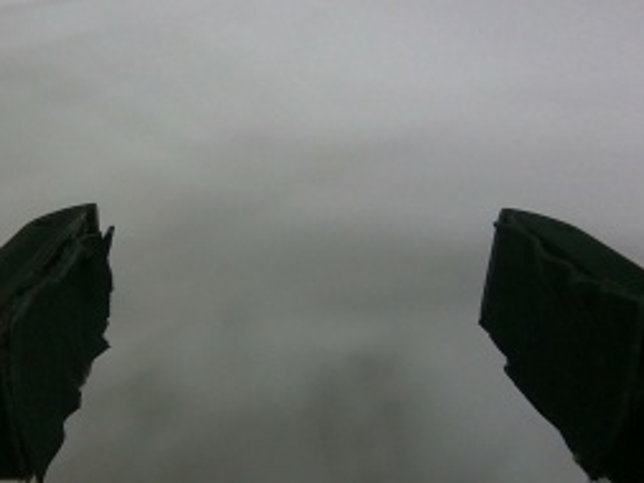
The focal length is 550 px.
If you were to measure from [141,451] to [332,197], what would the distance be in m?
0.140

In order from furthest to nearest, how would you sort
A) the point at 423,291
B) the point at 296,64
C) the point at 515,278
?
1. the point at 296,64
2. the point at 423,291
3. the point at 515,278

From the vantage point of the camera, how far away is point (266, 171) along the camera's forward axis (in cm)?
26.4

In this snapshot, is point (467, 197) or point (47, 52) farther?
point (47, 52)

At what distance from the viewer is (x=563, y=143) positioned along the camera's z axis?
31.6cm

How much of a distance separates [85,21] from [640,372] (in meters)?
0.372

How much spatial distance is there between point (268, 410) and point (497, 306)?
102mm

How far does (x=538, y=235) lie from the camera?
9.2 cm

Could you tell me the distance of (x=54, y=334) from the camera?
0.073 m

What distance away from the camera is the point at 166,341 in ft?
0.625

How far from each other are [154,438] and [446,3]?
39.0 cm

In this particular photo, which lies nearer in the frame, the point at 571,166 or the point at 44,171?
the point at 44,171

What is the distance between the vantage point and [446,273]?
0.235 meters

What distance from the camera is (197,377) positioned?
7.21 inches

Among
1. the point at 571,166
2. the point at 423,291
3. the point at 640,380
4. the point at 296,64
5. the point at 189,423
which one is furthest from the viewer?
the point at 296,64

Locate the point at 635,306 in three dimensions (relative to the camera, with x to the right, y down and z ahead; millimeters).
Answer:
(37, 8, 73)

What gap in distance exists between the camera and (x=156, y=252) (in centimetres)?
21.8

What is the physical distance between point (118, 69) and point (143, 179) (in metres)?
0.101

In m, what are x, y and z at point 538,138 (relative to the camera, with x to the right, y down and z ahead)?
(0.115, -0.056, 0.316)

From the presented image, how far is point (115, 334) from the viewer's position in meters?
0.189

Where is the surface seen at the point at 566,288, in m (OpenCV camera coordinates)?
(0.034, 0.007, 0.084)

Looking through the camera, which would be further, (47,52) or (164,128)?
(47,52)

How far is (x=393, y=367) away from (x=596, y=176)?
0.169m
